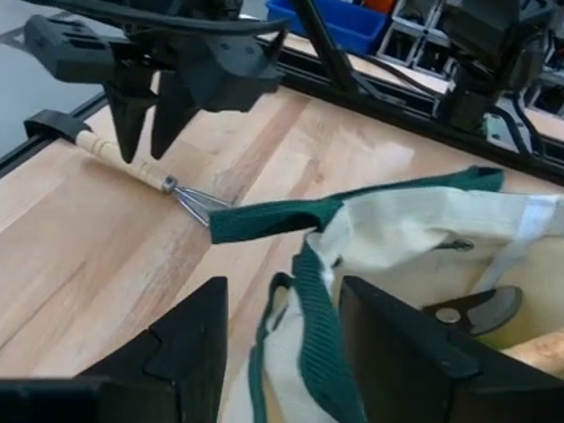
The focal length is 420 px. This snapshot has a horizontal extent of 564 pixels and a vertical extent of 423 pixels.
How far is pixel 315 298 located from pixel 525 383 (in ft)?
0.321

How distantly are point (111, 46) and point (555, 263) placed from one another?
277 millimetres

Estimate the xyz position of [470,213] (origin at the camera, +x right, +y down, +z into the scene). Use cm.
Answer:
(8.9, 0.1, 21.0)

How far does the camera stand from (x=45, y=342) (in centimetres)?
24.3

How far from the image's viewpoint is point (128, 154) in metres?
0.324

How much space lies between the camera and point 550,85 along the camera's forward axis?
192.6cm

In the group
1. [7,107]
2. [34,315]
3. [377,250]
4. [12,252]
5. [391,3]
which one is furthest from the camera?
[391,3]

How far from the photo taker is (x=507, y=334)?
226 millimetres

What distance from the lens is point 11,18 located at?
7.530 ft

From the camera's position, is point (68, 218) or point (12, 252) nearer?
point (12, 252)

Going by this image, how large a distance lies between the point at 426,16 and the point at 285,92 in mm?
1851

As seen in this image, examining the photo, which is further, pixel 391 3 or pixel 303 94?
pixel 391 3

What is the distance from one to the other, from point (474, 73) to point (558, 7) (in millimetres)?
88

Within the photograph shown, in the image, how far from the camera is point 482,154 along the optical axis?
0.513m

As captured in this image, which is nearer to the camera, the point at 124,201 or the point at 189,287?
the point at 189,287

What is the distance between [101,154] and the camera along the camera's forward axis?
359 millimetres

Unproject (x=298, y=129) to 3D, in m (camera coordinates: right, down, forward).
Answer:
(0.017, -0.091, 0.478)

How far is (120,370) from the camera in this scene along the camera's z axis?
5.8 centimetres

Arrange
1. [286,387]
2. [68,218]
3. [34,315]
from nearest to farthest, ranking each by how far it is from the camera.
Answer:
[286,387] < [34,315] < [68,218]

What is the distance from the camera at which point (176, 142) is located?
41.3 cm

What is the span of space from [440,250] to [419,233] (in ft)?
0.067

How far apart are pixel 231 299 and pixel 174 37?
17.9 cm

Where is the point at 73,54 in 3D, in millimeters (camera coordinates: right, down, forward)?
(-121, -91, 236)
